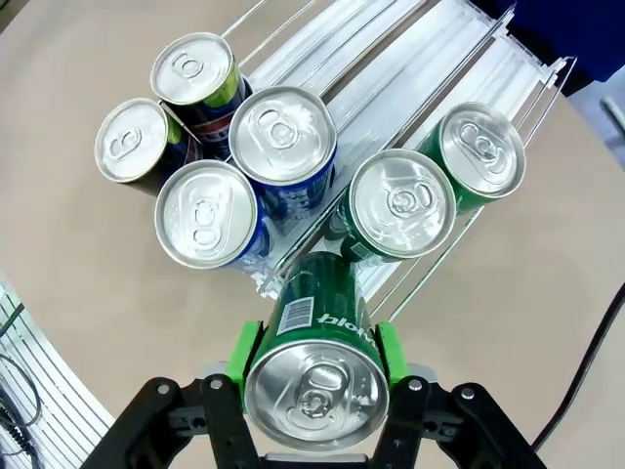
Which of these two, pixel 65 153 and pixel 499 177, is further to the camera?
pixel 65 153

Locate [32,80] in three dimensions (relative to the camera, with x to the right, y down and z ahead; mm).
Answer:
(-366, -212, 318)

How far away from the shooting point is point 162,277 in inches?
11.93

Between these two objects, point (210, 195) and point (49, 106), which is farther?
point (49, 106)

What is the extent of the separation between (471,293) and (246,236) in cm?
22.8

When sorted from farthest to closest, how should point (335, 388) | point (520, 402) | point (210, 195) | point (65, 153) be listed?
point (65, 153)
point (520, 402)
point (210, 195)
point (335, 388)

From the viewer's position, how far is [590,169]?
0.300 meters

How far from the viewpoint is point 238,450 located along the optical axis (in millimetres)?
77

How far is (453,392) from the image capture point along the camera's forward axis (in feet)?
0.327

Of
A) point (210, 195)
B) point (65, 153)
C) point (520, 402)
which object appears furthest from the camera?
point (65, 153)

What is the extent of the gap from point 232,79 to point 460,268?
24.2 cm

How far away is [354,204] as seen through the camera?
16.1cm

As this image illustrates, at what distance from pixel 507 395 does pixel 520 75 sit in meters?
0.333

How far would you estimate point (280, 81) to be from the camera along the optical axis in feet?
0.995

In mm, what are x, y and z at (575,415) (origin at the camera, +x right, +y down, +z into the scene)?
(303, 199, 287)

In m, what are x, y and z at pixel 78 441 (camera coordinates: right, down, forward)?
(-0.395, 0.335, 0.430)

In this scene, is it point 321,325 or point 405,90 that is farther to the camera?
point 405,90

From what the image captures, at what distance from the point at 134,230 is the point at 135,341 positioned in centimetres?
10.7

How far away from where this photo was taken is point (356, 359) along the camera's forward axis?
0.348 ft

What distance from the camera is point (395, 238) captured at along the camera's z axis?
0.160 m

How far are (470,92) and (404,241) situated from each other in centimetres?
23.2

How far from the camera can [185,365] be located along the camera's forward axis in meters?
0.299
